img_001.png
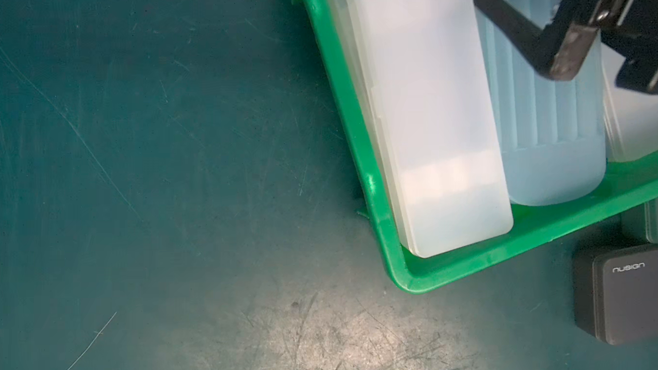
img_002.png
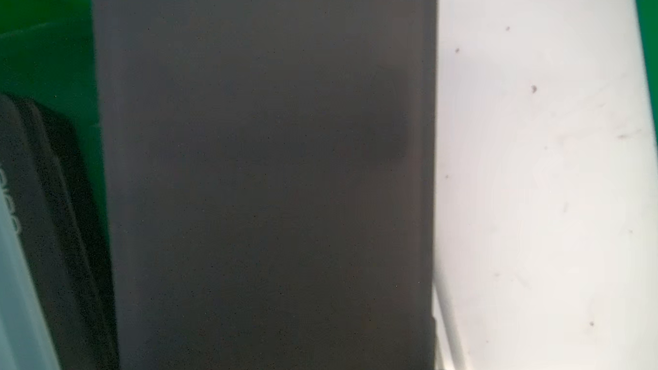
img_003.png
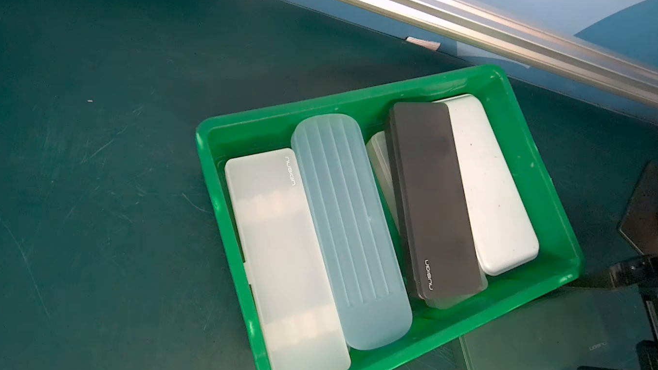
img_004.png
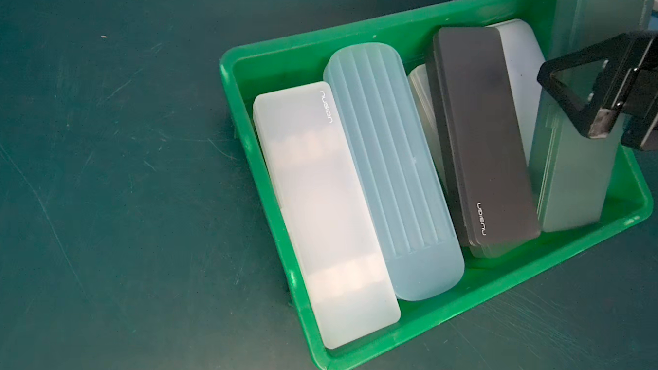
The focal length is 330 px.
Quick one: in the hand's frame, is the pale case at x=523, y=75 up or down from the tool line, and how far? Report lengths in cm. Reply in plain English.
Go 2.6 cm up.
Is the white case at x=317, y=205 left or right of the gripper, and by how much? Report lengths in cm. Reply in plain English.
For the white case at x=317, y=205: 1.8 cm to the right.
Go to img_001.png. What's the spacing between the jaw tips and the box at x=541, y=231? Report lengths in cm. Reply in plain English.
About 19.5 cm.
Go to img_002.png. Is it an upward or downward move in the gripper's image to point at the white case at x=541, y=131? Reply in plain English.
Camera frame says up.
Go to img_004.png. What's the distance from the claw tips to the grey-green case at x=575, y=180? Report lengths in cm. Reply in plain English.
Estimated at 33.3 cm.
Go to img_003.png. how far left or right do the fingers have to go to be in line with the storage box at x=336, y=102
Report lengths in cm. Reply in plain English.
Probably 4.3 cm to the right.
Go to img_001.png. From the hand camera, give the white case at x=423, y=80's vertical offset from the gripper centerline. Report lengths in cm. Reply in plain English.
Looks like 4.8 cm up.
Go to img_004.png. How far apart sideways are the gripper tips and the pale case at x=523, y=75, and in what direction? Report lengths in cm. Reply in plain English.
It comes to 23.6 cm to the right.
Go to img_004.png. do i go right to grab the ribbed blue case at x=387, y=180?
yes
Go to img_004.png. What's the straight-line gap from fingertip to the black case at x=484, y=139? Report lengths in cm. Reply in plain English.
Distance is 28.7 cm.
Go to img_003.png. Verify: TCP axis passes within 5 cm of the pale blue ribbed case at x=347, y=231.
no
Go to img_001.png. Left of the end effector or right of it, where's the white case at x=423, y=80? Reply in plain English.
The answer is right.
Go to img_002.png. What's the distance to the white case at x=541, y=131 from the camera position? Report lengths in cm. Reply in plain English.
It's about 10.8 cm away.
